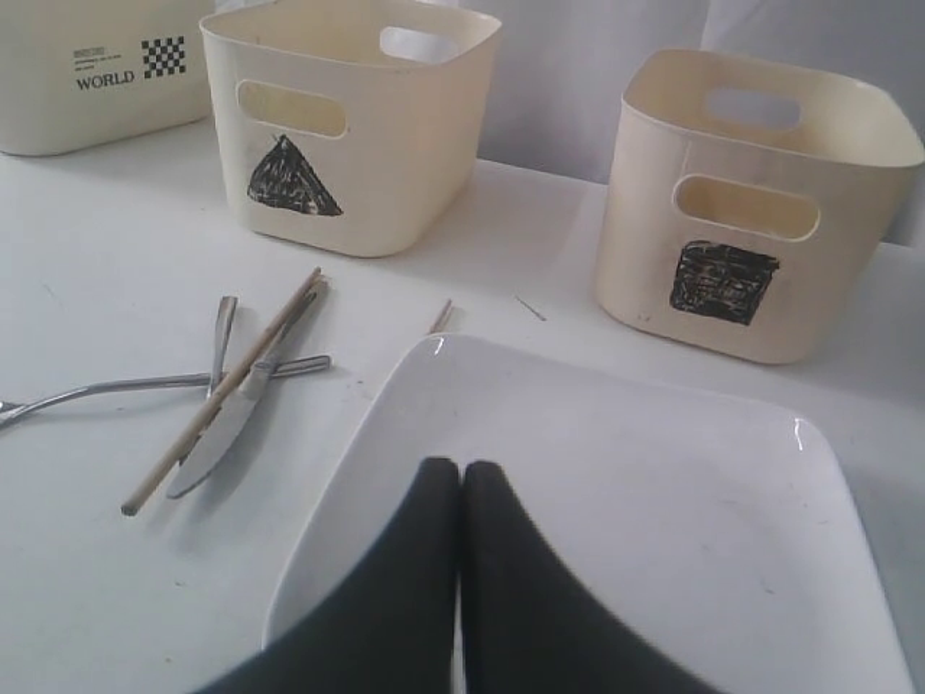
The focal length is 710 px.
Query: Tell me whether the plate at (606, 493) is left or right of the end effector.
Result: right
Query: to get to the triangle bin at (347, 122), which way does the gripper go and how far on each axis
I need it in cm. Just the number. Use signs: + is left and down and forward.
Result: [7.1, -2.8, 39.1]
Query: How far does the arm still need to advance before the fingertips are even with the plate (cm)? Just the number.
Result: 20.3
Query: In order to align with the cutlery, should the arm translate left or right?
Result: left
